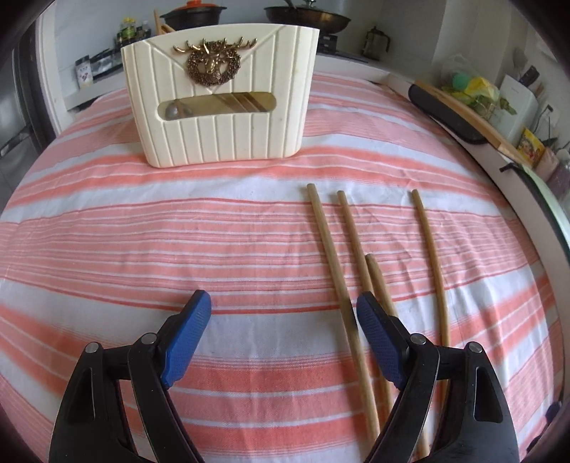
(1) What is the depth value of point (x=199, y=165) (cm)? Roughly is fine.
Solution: roughly 18 centimeters
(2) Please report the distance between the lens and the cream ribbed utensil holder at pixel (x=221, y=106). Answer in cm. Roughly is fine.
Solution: roughly 15 centimeters
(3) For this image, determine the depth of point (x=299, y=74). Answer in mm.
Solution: roughly 135 millimeters
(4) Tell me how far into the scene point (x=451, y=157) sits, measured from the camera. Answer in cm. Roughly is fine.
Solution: roughly 27 centimeters
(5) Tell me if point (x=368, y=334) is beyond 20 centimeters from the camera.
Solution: no
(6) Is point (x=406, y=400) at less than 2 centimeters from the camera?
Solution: no
